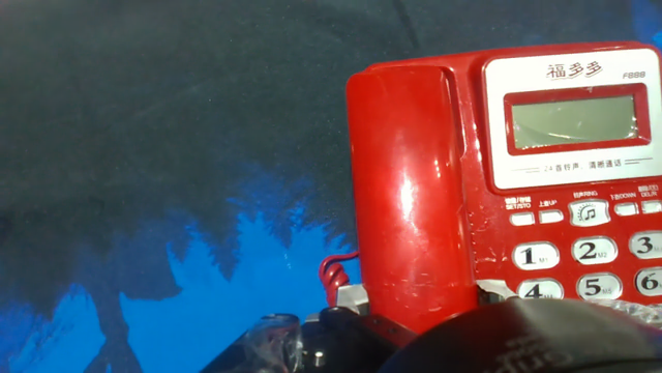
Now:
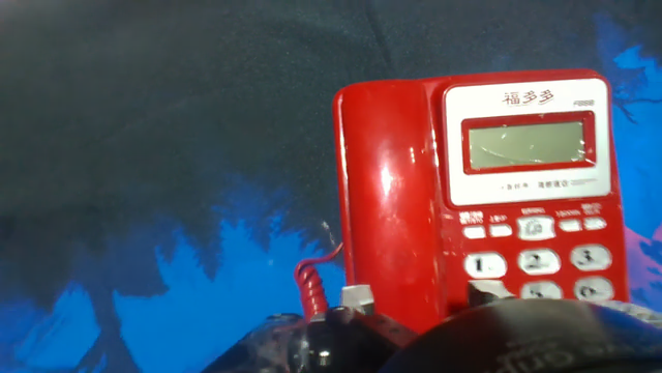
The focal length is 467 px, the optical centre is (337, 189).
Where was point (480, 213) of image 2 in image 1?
[528, 198]
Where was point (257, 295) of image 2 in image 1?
[278, 295]
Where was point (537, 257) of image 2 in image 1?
[592, 245]
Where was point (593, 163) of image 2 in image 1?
[647, 140]
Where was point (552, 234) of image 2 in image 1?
[607, 220]
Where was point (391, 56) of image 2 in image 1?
[416, 37]
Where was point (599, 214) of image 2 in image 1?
[656, 197]
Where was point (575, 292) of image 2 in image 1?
[636, 285]
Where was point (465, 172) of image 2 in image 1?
[510, 152]
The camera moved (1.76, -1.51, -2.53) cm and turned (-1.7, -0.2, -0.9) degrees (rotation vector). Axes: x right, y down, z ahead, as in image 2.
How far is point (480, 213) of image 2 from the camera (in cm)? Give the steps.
Same point in image 1: (528, 198)
Lens distortion: small
Without the rotation = (528, 198) rotated by (1.7, 0.2, 0.9) degrees = (530, 187)
Disparity in x = 530 − 480 = 50 px
Pixels from centre = 530 − 337 = 193 px
Depth = (focal length × move right − pixels from centre × move ahead) ÷ disparity = (467 × 1.76 − 193 × (-2.53)) ÷ 50 = (821.92 − (-488.29)) ÷ 50 = 1310.21 ÷ 50 = 26.2 cm
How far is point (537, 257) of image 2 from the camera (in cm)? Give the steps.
Same point in image 1: (592, 245)
Lens distortion: small
Without the rotation = (592, 245) rotated by (1.7, 0.2, 0.9) degrees = (592, 235)
Disparity in x = 592 − 537 = 55 px
Pixels from centre = 592 − 337 = 255 px
Depth = (focal length × move right − pixels from centre × move ahead) ÷ disparity = (467 × 1.76 − 255 × (-2.53)) ÷ 55 = (821.92 − (-645.15)) ÷ 55 = 1467.07 ÷ 55 = 26.7 cm
